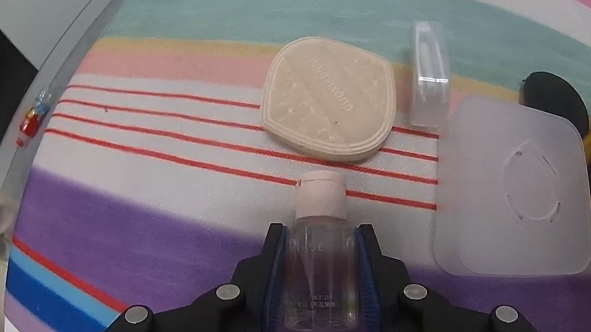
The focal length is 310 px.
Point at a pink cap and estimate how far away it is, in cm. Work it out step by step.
Pixel: (321, 189)
Endpoints: (296, 195), (345, 194)
Span in pixels = √((345 − 296)² + (195 − 194)²) = 49 px
Real span ≈ 1.9 cm
Depth = focal length × real span ÷ span in pixels = 310 × 1.9 ÷ 49 = 12.0 cm
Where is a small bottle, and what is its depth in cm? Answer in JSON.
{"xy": [321, 275], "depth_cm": 10.4}
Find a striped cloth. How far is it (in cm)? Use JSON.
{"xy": [157, 182], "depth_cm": 13.9}
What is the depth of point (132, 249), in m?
0.13
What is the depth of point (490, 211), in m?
0.11
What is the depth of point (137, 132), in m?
0.15
